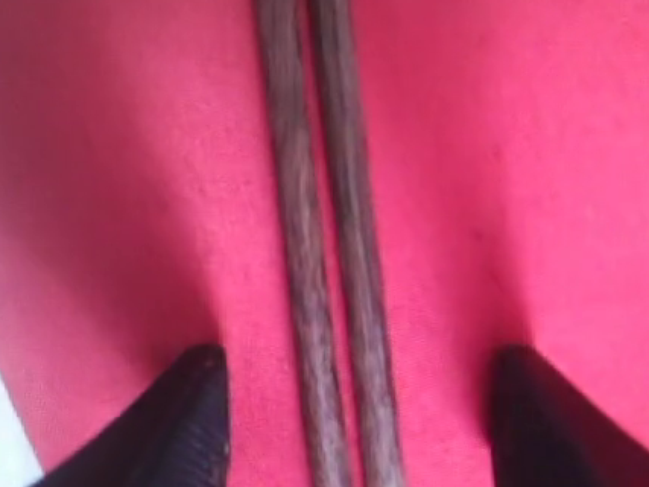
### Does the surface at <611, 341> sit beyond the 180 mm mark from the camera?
no

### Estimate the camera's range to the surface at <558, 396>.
98 mm

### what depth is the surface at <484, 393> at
123 mm

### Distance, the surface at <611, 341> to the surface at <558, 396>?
26 mm

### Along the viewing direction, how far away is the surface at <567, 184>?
112 mm

